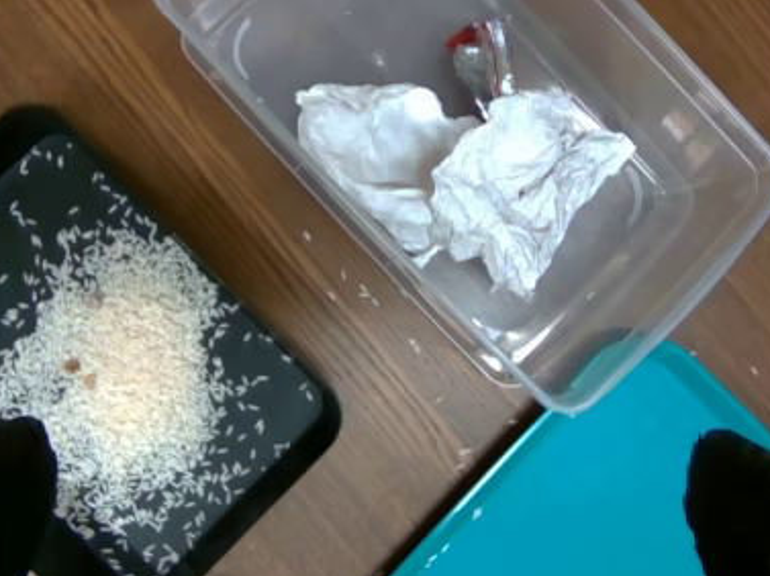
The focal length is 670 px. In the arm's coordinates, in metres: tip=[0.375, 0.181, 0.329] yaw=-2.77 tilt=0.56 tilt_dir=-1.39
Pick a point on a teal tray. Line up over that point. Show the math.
Teal tray: pixel (568, 517)
Spot straight below the gripper: (309, 318)
Gap right in the image ~ 0.169 m
Gap up in the image ~ -0.127 m
Image right, in the arm's axes = (cos(yaw), sin(yaw)) = (cos(-2.77), sin(-2.77)) = (-0.932, -0.363)
Image up, in the arm's axes = (-sin(yaw), cos(yaw)) = (0.363, -0.932)
Move = gap right * image right + gap up * image up = 0.169 * (-0.932, -0.363) + (-0.127) * (0.363, -0.932) = (-0.204, 0.057) m
Target = tip + move = (0.375, 0.181) + (-0.204, 0.057) = (0.171, 0.238) m
Distance to move = sqrt((-0.204)**2 + 0.057**2) = 0.212 m
Already lined up (within 0.02 m)? 0.212 >= 0.02, so no
